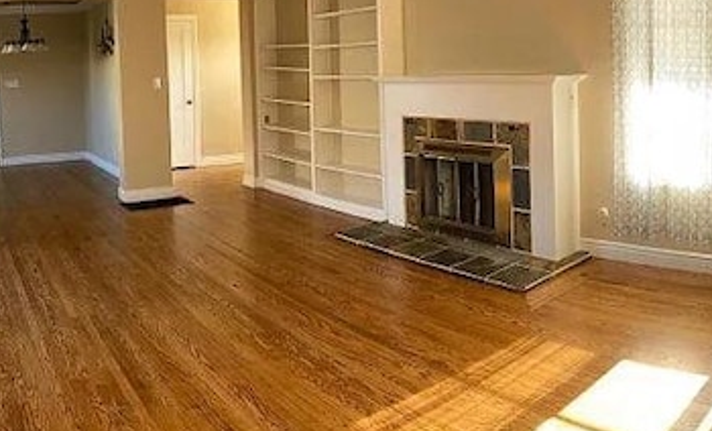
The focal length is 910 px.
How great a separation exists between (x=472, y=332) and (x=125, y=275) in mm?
2553

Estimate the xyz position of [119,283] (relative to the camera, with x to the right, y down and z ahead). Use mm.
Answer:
(-1511, 434, 5779)

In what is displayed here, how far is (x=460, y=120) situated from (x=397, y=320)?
6.51ft

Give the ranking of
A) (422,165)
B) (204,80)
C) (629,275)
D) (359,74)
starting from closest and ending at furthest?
(629,275), (422,165), (359,74), (204,80)

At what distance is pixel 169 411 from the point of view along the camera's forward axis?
365cm

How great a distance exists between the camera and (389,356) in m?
4.26

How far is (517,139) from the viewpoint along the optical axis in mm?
5925

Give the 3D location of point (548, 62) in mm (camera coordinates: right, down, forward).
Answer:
(1264, -1011, 6008)

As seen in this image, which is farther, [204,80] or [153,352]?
[204,80]

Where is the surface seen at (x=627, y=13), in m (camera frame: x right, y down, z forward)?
(1.62, -1.21, 5.47)

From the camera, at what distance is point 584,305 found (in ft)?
16.3

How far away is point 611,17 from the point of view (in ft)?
18.3

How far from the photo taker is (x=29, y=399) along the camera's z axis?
3825mm

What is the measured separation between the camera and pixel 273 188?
9.60 m

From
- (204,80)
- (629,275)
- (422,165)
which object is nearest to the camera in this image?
(629,275)

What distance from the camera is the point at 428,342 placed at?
444 cm

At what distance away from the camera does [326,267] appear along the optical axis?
6.10 metres

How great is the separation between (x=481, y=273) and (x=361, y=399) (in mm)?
2058

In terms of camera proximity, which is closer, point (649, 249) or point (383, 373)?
point (383, 373)

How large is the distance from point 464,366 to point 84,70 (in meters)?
10.2

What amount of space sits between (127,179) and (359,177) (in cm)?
249

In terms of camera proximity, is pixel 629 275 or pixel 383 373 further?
pixel 629 275

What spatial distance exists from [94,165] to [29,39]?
193cm
